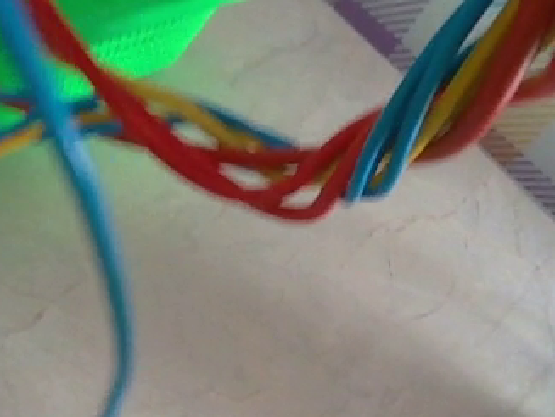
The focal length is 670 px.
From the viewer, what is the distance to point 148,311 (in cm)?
33.8

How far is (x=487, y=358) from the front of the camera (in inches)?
17.14

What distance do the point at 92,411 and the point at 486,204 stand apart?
38.7 centimetres

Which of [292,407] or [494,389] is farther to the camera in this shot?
[494,389]

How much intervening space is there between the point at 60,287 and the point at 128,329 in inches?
1.54

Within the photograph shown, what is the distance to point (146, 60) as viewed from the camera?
419mm

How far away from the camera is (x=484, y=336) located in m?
0.45

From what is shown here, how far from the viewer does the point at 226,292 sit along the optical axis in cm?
37.0

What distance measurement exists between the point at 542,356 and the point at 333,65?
0.30 metres

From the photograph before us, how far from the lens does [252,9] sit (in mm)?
596

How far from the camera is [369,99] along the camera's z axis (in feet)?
1.92

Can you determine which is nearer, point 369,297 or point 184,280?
point 184,280

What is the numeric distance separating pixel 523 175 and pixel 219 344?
1.524ft

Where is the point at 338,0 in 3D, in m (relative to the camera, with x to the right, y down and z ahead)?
(0.068, -0.232, 0.761)

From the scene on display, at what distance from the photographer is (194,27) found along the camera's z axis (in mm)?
425

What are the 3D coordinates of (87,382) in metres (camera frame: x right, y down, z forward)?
(-0.086, 0.079, 0.297)

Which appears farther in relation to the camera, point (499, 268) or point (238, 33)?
point (238, 33)
